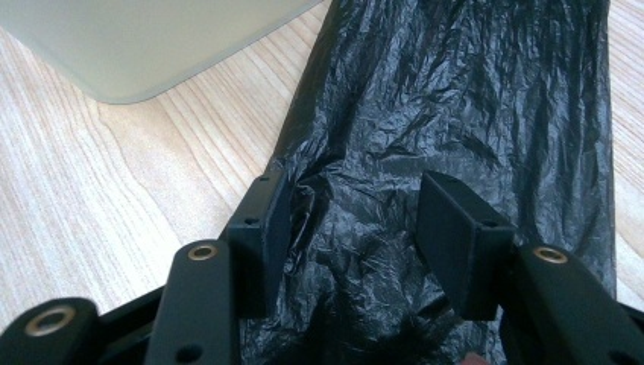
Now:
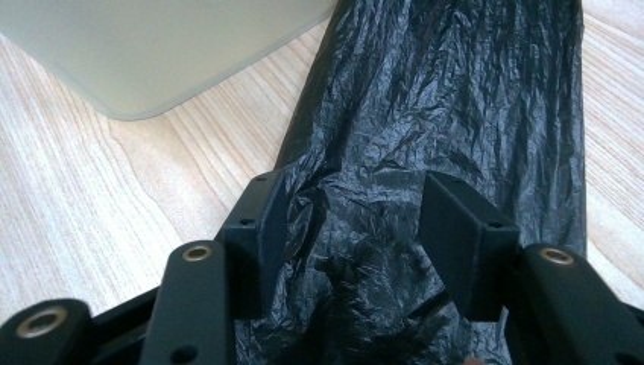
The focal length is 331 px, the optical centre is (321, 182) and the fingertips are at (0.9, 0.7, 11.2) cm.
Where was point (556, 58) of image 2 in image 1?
[579, 35]
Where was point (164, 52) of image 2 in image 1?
[155, 29]
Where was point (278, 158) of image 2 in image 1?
[278, 144]
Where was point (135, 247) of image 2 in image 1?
[125, 238]
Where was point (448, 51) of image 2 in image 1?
[461, 30]
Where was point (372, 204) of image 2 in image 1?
[379, 193]
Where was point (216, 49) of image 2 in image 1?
[211, 27]
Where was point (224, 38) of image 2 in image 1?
[219, 15]
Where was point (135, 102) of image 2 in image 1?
[126, 85]
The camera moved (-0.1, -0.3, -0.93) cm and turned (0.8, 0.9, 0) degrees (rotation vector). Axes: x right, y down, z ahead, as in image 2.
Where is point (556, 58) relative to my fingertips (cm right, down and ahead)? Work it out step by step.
Same point in image 1: (579, 35)
Lens distortion: small
Corrected for the turn = (579, 35) rotated by (-0.8, -0.9, 0) degrees = (569, 42)
Disparity in y = 42 − 58 = -16 px
Pixels from centre = 42 − 182 = -140 px
Depth = (focal length × move down − pixels from centre × move ahead) ÷ disparity = (331 × (-0.3) − (-140) × (-0.93)) ÷ (-16) = (-99.3 − 130.2) ÷ (-16) = -229.5 ÷ (-16) = 14.3 cm
Right of the camera ≈ 10.3 cm
Down from the camera ≈ -5.4 cm
Offset = (right, down, depth) − fingertips = (10.3, -5.4, 14.3) − (0.9, 0.7, 11.2) = (9.4, -6.1, 3.1) cm
Would the fingertips close on that exact spot? no
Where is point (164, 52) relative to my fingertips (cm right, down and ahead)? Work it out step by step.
Same point in image 1: (155, 29)
Lens distortion: small
Corrected for the turn = (155, 29) rotated by (-0.8, -0.9, 0) degrees = (150, 33)
Disparity in y = 33 − 52 = -19 px
Pixels from centre = 33 − 182 = -149 px
Depth = (focal length × move down − pixels from centre × move ahead) ÷ disparity = (331 × (-0.3) − (-149) × (-0.93)) ÷ (-19) = (-99.3 − 138.57) ÷ (-19) = -237.87 ÷ (-19) = 12.5 cm
Right of the camera = (x − centre x) × depth ÷ focal length = (164 − 321) × 12.5 ÷ 331 = -5.9 cm
Down from the camera = (y − centre y) × depth ÷ focal length = (52 − 182) × 12.5 ÷ 331 = -4.9 cm
Offset = (right, down, depth) − fingertips = (-5.9, -4.9, 12.5) − (0.9, 0.7, 11.2) = (-6.8, -5.6, 1.3) cm
Would the fingertips close on that exact spot? no
